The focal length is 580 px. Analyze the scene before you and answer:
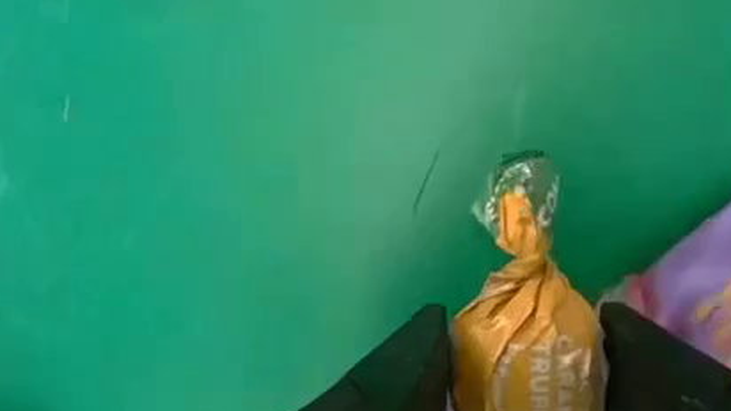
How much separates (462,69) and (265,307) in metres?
0.064

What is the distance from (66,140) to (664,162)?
12.6cm

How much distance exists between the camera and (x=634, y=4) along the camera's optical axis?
109 mm

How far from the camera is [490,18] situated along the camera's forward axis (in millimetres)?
115

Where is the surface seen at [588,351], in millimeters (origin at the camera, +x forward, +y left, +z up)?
(83, -34, -22)

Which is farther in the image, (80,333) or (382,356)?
(80,333)

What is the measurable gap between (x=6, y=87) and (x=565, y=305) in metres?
0.127

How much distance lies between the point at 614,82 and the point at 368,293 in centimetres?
6.6

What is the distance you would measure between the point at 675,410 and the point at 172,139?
109mm

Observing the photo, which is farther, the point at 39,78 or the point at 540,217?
the point at 39,78

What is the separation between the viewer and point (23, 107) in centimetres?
13.6

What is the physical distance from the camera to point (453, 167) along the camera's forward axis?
0.116m

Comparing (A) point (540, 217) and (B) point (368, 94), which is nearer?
(A) point (540, 217)

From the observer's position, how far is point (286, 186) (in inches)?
4.88

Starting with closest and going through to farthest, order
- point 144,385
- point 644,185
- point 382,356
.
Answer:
point 382,356 < point 644,185 < point 144,385

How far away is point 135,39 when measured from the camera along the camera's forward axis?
131mm

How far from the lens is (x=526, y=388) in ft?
0.272

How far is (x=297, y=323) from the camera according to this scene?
123 mm

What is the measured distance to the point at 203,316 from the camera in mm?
128

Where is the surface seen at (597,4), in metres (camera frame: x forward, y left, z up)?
(0.111, -0.046, 0.040)

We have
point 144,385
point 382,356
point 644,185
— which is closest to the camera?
point 382,356

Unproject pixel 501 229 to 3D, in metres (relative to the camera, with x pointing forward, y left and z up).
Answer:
(0.096, -0.023, -0.004)
